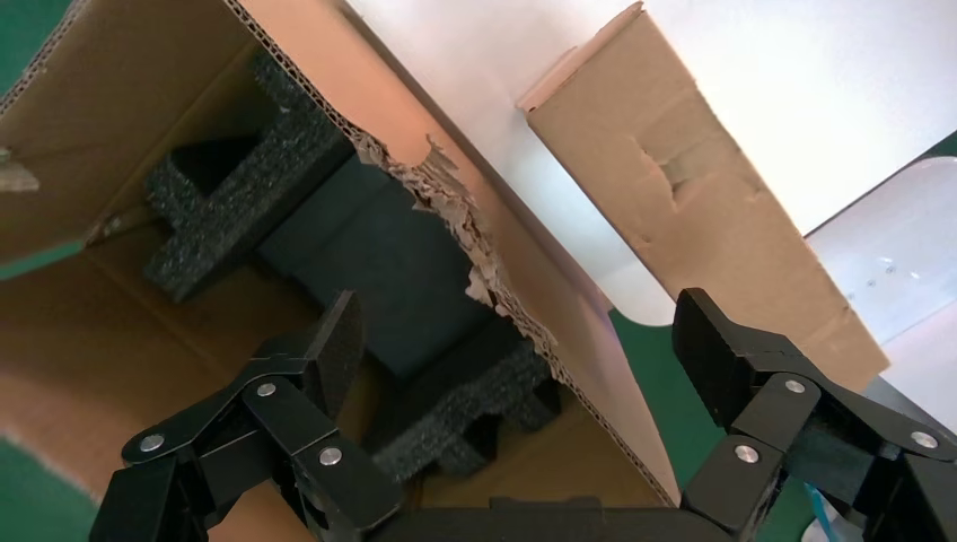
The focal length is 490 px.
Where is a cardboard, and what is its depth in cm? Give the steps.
Pixel: (629, 129)
Opposite edges: (647, 268), (765, 185)
Span in pixels = sqrt((765 - 647)**2 + (268 - 185)**2) = 144 px
Real span ~ 4.8 cm
Depth = focal length * real span / span in pixels = 490 * 4.8 / 144 = 16.3 cm
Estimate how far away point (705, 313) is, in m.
0.14
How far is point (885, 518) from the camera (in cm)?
9.1
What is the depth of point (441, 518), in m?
0.07
